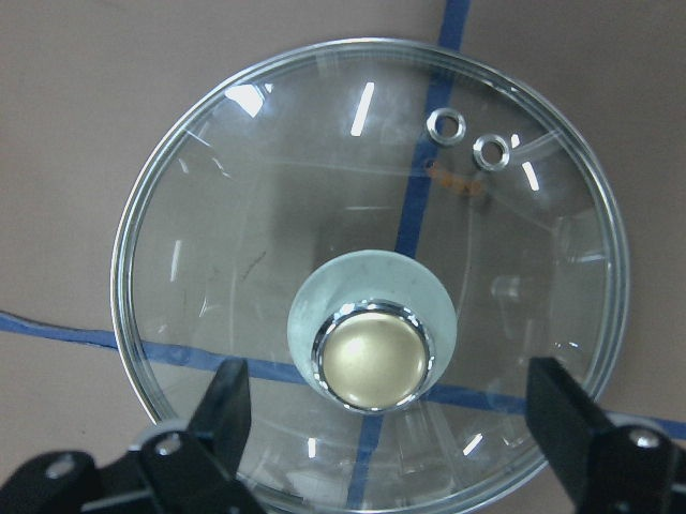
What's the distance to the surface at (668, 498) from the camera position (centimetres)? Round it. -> 8
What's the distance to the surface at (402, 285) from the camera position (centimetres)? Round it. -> 19
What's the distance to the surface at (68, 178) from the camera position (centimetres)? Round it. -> 23
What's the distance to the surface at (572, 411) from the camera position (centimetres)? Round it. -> 12
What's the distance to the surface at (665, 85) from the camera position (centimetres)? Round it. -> 22
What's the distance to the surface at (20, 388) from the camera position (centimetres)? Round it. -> 25
